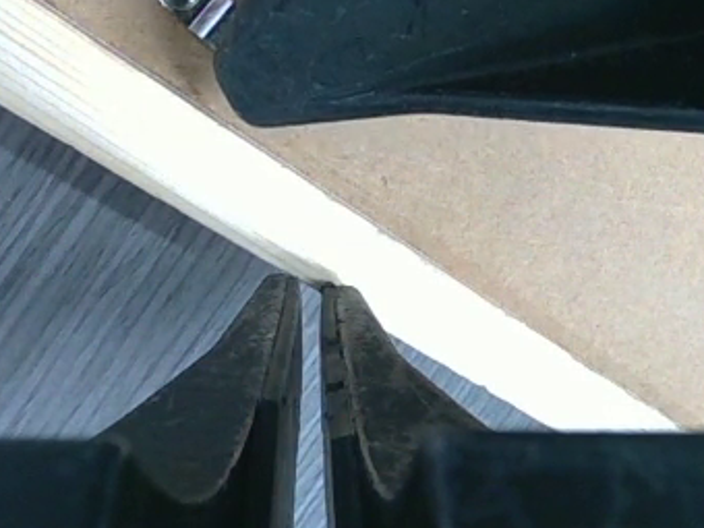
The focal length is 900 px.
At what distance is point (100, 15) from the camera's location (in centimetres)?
12.4

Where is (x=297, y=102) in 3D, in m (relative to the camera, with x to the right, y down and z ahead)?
(-0.007, -0.022, 0.117)

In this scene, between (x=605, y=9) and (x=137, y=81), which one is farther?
(x=137, y=81)

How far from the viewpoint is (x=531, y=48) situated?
0.11 meters

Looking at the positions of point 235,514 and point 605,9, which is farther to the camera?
point 605,9

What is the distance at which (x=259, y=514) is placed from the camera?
0.07 m

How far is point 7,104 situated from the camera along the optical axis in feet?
0.39

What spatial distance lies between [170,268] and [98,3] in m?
0.05

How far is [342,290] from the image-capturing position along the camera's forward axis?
0.449 feet

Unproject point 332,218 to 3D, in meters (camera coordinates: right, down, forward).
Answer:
(-0.003, -0.008, 0.148)

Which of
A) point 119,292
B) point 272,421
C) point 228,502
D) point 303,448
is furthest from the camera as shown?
point 303,448

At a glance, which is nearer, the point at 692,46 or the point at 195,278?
the point at 692,46

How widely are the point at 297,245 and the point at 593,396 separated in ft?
0.26

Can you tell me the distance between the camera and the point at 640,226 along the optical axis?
18.7cm

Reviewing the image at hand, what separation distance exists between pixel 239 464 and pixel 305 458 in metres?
0.11

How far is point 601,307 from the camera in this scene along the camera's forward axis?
0.626ft

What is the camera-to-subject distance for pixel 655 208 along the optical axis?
0.19m

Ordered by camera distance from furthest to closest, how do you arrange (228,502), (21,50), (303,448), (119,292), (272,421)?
(303,448) → (119,292) → (21,50) → (272,421) → (228,502)

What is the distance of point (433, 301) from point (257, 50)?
0.07 m

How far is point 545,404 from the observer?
7.35 inches

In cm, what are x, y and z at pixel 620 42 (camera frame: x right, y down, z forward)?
(3.1, -2.6, 10.4)

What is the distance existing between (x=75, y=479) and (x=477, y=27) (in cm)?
8.4
